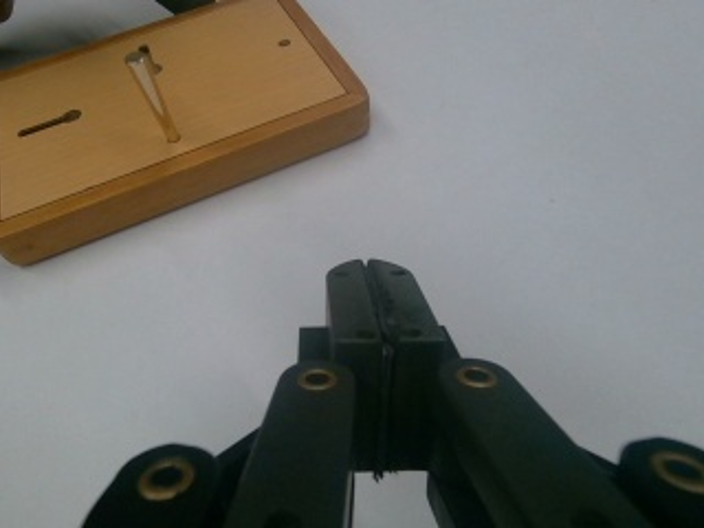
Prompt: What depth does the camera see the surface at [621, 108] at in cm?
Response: 22.9

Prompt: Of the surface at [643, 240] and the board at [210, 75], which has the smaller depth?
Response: surface at [643, 240]

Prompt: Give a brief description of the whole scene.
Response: A dark gripper with its jaws closed reaches in from the bottom over a plain, pale surface. At the upper left is a wooden board with a raised rim, a slot and holes, and a thin peg standing up from it. Parts of other dark objects show at the top left edge.

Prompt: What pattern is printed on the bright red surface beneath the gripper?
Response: The surface beneath the gripper is not red but plain white or pale grey, with no printed pattern.

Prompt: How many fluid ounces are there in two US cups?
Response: Two US cups contain 16 US fluid ounces.

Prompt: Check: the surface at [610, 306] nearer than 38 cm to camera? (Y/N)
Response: Y

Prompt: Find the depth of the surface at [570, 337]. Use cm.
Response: 16.9

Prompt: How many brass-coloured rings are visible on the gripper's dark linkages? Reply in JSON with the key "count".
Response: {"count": 4}

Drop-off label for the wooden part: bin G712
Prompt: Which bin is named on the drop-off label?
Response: Bin G712

